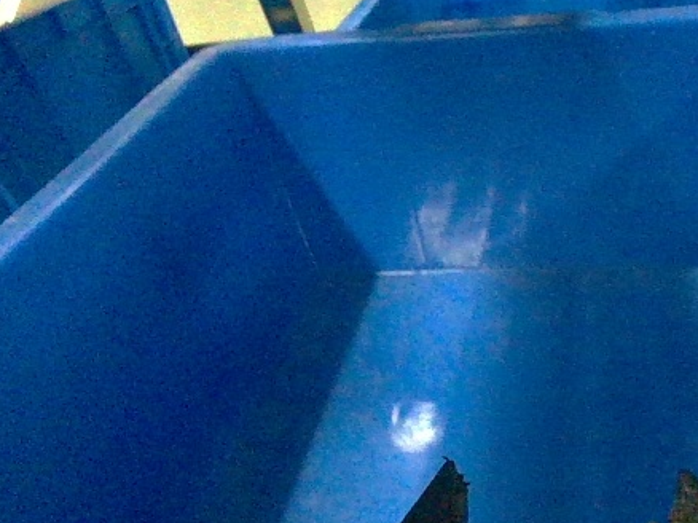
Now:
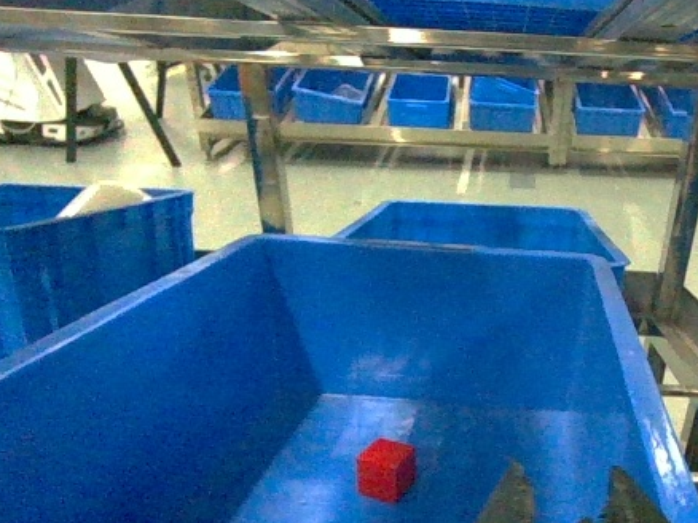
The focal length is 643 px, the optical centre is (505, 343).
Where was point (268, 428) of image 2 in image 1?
[312, 341]
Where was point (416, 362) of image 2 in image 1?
[508, 210]
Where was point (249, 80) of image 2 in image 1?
out of view
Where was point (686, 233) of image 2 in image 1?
out of view
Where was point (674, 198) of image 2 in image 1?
out of view
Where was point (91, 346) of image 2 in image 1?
out of view
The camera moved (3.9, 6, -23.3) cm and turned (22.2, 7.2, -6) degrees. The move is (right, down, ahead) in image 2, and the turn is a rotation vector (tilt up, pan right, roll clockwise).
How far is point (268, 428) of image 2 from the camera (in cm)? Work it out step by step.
Match in image 1: (312, 341)
Lens distortion: small
Corrected for the turn = (312, 341) rotated by (-22.2, -7.2, 6) degrees = (188, 581)
Disparity in y = 581 − 428 = 153 px
Pixels from centre = 581 − 343 = 238 px
Depth = (focal length × move down − pixels from centre × move ahead) ÷ disparity = (643 × 6 − 238 × (-23.3)) ÷ 153 = (3858 − (-5545.4)) ÷ 153 = 9403.4 ÷ 153 = 61.5 cm
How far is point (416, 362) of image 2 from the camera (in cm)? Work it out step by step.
Match in image 1: (508, 210)
Lens distortion: small
Corrected for the turn = (508, 210) rotated by (-22.2, -7.2, 6) degrees = (427, 459)
Disparity in y = 459 − 362 = 97 px
Pixels from centre = 459 − 343 = 116 px
Depth = (focal length × move down − pixels from centre × move ahead) ÷ disparity = (643 × 6 − 116 × (-23.3)) ÷ 97 = (3858 − (-2702.8)) ÷ 97 = 6560.8 ÷ 97 = 67.6 cm
